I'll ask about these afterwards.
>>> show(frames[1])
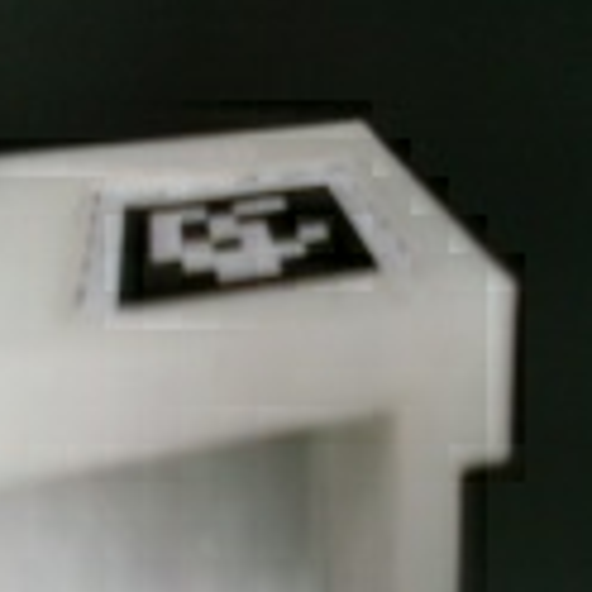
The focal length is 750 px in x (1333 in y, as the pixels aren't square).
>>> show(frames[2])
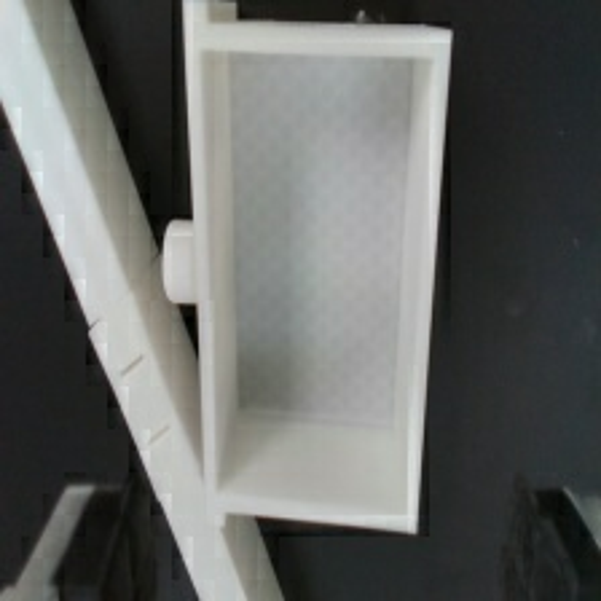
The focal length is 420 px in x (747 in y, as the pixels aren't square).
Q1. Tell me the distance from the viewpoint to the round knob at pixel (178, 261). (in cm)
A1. Looks like 16.4 cm.

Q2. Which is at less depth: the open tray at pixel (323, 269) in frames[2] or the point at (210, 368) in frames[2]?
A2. It's the point at (210, 368) in frames[2].

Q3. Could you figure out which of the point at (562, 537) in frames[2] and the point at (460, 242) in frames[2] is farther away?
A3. The more distant is the point at (460, 242) in frames[2].

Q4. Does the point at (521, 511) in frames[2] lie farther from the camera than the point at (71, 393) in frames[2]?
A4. no

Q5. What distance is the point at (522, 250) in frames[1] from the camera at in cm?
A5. Its depth is about 13.4 cm.

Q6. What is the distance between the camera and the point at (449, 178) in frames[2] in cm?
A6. The point at (449, 178) in frames[2] sits about 18.0 cm away.

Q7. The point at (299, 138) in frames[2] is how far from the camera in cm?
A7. Maybe 17.8 cm.

